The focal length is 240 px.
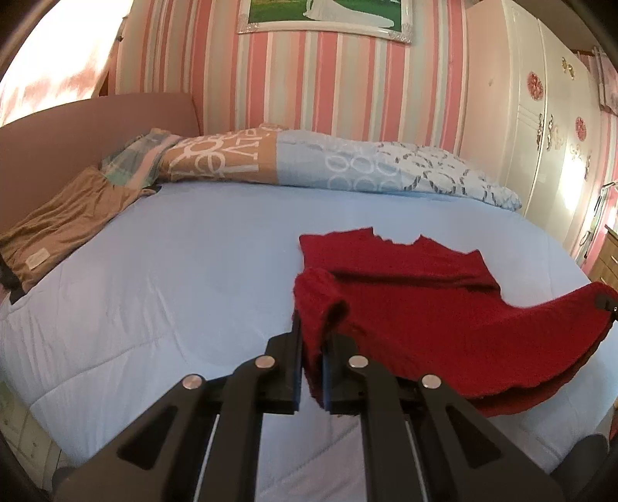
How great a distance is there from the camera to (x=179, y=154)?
884mm

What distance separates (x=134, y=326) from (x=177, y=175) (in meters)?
0.859

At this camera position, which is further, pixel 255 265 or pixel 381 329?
pixel 255 265

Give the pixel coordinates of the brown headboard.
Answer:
(77, 128)

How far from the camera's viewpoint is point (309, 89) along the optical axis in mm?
1461

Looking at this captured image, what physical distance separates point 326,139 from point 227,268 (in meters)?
0.867

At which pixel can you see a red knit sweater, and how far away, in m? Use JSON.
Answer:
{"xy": [417, 309], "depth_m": 0.349}

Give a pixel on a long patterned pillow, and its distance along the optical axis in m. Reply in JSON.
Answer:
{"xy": [317, 166], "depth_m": 0.858}

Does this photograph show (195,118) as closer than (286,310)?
No

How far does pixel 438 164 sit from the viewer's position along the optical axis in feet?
3.305

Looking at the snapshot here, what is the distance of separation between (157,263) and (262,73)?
168.5 centimetres

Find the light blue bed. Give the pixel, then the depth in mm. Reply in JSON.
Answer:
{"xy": [185, 270], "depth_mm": 419}

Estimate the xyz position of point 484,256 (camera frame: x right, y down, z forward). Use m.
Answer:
(0.480, 0.007, 0.528)

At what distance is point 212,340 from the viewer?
0.967 feet

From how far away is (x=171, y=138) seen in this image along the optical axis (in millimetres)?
1027

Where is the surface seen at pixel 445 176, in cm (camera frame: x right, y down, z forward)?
(59.3, -34.1, 88.5)

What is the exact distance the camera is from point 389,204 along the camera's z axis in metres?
0.789

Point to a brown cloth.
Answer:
(65, 220)

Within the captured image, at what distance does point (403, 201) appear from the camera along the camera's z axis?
828mm

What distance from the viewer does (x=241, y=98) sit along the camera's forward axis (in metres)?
1.504

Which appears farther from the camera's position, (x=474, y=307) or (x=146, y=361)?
(x=474, y=307)

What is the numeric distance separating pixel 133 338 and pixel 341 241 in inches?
17.03
